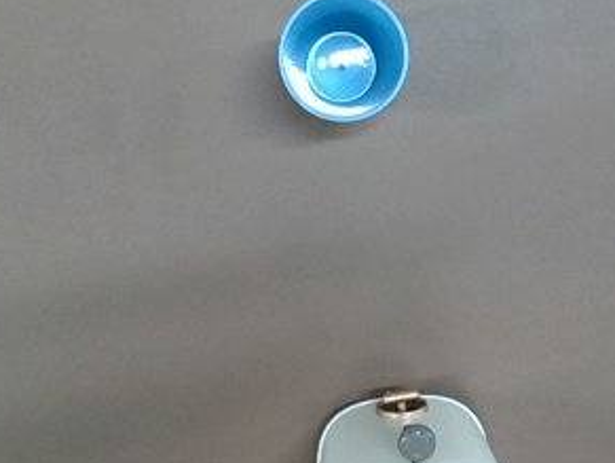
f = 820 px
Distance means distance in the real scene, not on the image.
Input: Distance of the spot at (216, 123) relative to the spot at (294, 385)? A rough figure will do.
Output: 217 millimetres
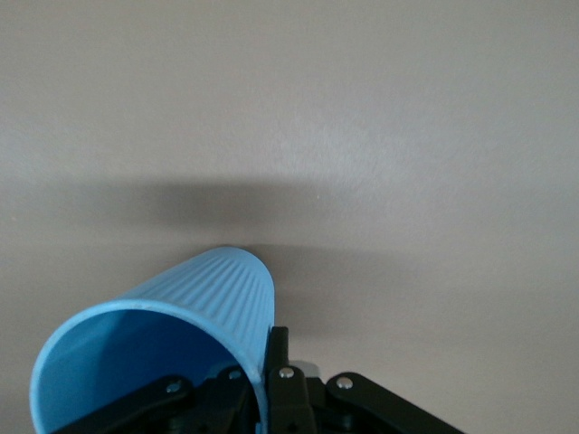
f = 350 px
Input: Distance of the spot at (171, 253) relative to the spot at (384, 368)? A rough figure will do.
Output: 166 millimetres
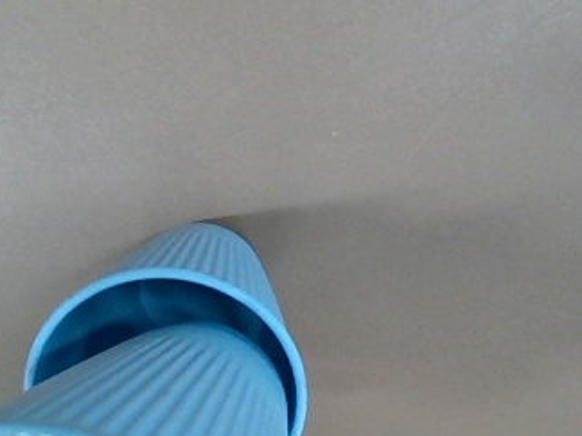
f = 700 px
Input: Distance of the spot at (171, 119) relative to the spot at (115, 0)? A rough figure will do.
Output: 51 millimetres
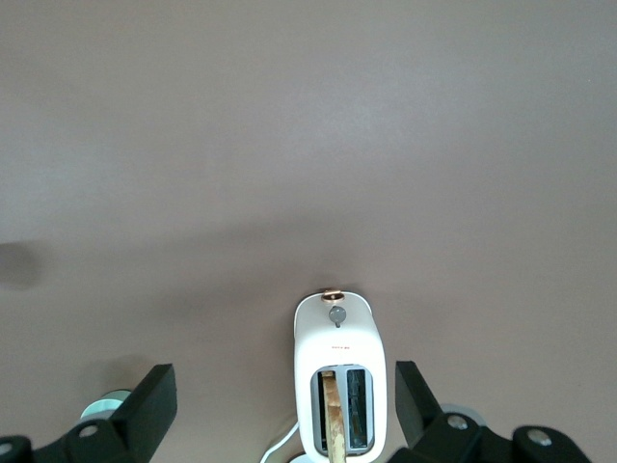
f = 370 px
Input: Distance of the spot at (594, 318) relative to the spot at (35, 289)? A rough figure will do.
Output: 1015 millimetres
